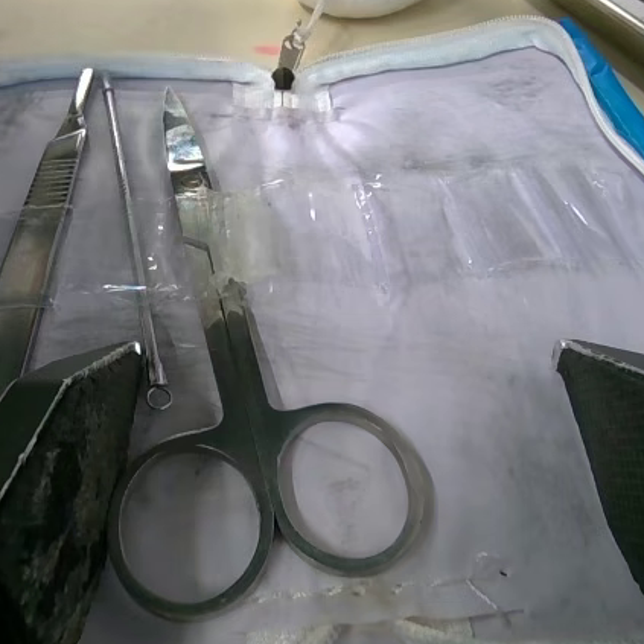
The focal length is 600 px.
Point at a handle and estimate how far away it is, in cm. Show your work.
Position in the image: (203, 443)
Endpoints: (153, 448), (224, 608)
Size in pixels = √((224 - 153)² + (608 - 448)²) = 175 px
Actual size ≈ 2.6 cm
Distance from the camera = focal length · actual size / size in pixels = 600 · 2.6 / 175 = 8.9 cm
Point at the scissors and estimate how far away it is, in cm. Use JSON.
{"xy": [253, 433], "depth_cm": 9.7}
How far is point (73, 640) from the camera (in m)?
0.071
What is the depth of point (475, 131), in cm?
14.8
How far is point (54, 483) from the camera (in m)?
0.067
